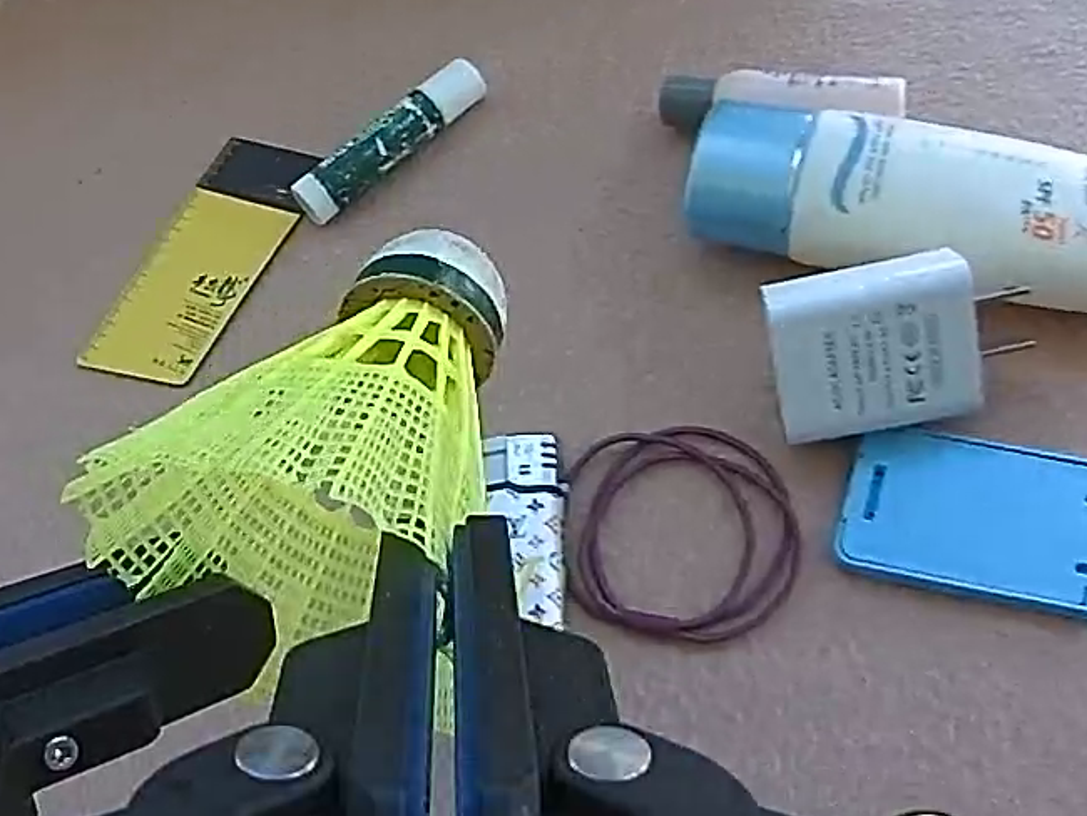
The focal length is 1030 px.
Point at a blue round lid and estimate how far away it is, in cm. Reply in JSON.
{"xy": [748, 151], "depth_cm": 25.3}
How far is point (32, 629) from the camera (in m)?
0.13
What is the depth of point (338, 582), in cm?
13.2
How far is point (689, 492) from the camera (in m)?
0.23
